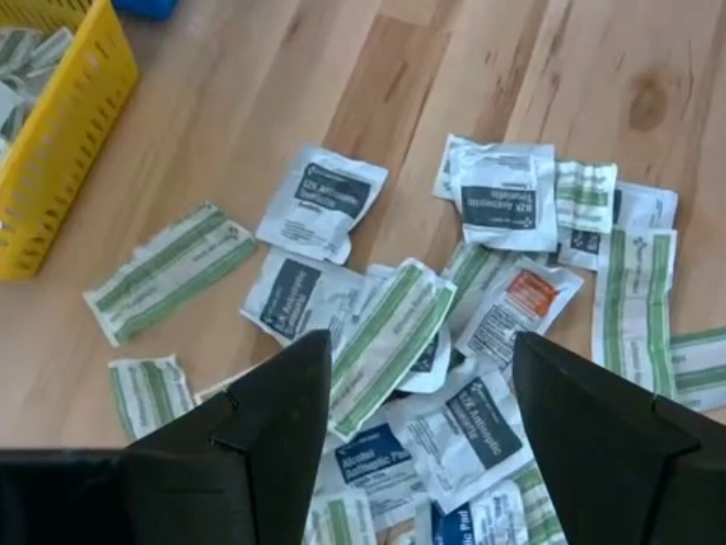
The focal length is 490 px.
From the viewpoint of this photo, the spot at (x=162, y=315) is 242 millimetres away.
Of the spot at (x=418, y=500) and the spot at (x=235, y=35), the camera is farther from the spot at (x=235, y=35).
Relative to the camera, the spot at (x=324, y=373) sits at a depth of 97 millimetres.
